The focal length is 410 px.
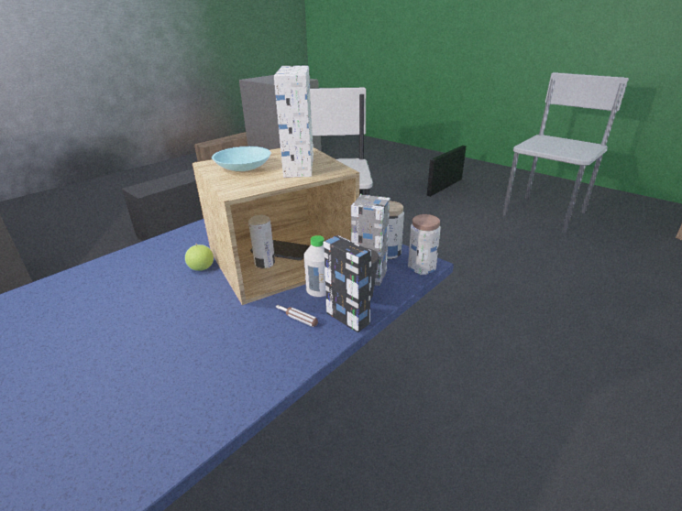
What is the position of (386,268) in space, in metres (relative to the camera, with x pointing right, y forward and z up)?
(0.117, 1.049, -0.034)

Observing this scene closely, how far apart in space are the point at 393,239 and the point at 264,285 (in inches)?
13.95

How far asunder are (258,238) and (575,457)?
1.17 m

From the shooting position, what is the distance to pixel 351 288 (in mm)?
813

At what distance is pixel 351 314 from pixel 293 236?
435 mm

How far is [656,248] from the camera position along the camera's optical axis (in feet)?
7.60

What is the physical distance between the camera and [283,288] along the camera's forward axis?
988 mm

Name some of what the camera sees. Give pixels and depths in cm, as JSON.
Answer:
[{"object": "screwdriver", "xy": [300, 316], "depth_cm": 88.1}, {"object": "bottle", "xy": [315, 267], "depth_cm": 92.8}, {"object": "box", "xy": [294, 120], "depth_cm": 86.1}, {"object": "bowl", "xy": [241, 157], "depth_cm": 103.0}]

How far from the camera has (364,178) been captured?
2.08m

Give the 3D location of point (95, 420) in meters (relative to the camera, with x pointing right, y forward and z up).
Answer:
(-0.410, 0.686, -0.277)

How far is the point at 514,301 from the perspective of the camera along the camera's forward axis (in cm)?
192.3

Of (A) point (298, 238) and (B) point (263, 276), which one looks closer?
(B) point (263, 276)

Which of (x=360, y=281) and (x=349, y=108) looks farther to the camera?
(x=349, y=108)

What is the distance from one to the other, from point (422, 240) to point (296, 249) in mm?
350

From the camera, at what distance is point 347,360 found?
5.323 ft

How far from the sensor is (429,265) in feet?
3.36

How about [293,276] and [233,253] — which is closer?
[233,253]

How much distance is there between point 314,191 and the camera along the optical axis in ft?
3.86
